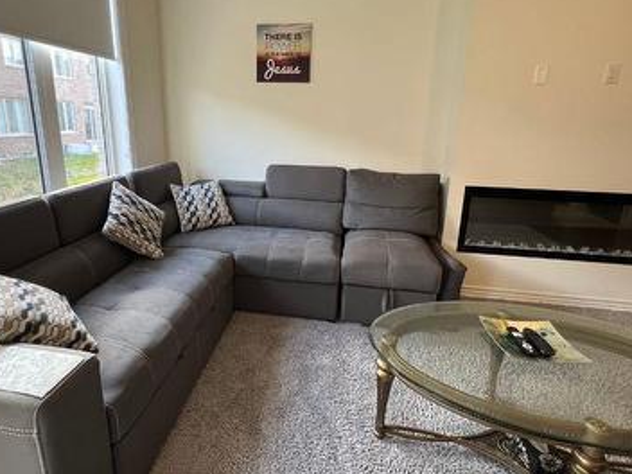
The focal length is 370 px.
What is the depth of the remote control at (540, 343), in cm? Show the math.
Edges: (524, 328), (551, 358)
Actual span parallel to the image plane ≈ 15.6 cm
Span in the image = √((551 - 524)² + (358 - 328)²) = 40 px
Depth = focal length · actual span / span in the image = 370 · 15.6 / 40 = 144.3 cm
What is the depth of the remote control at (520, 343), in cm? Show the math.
Edges: (509, 325), (530, 358)
Actual span parallel to the image plane ≈ 15.2 cm
Span in the image = √((530 - 509)² + (358 - 325)²) = 39 px
Depth = focal length · actual span / span in the image = 370 · 15.2 / 39 = 144.2 cm
